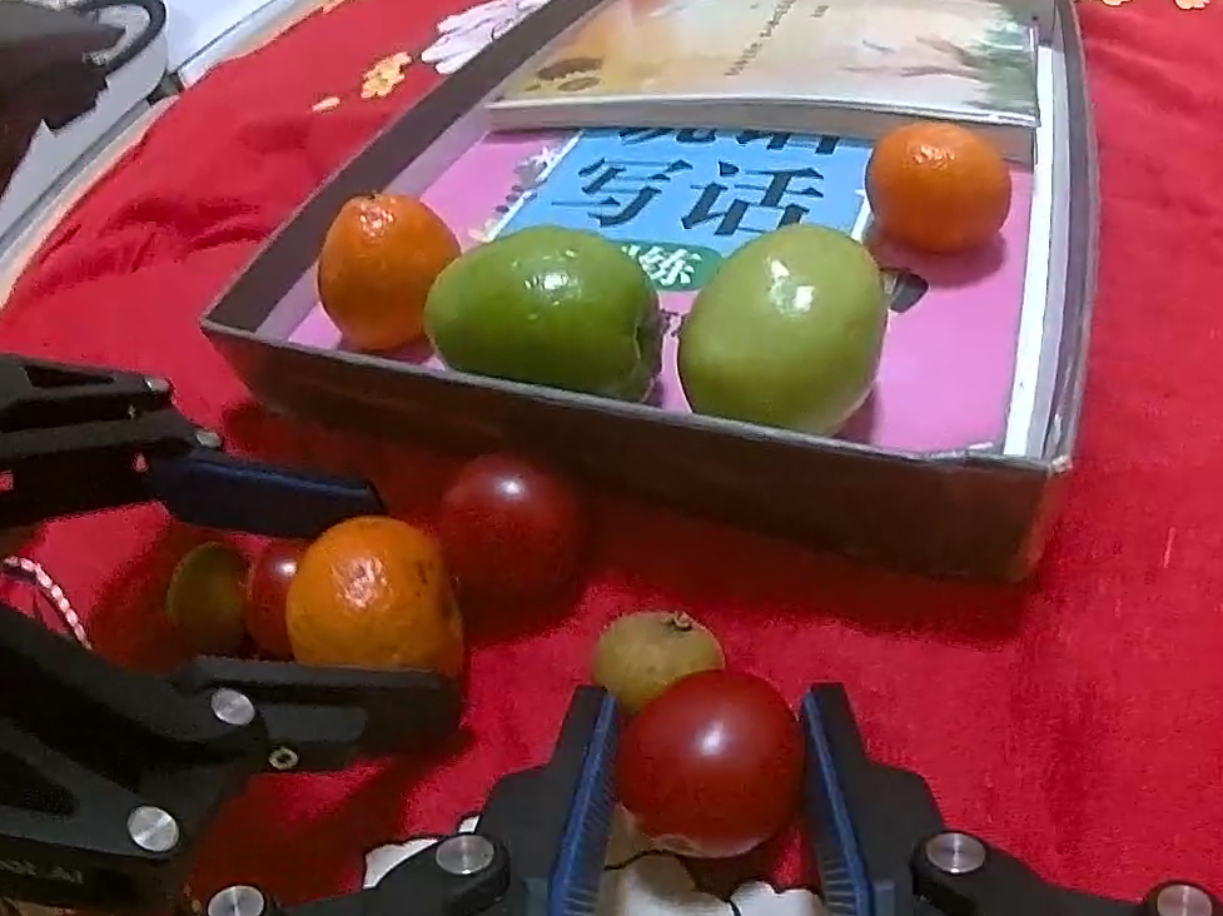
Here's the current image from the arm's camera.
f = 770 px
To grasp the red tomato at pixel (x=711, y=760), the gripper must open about 0.03 m.
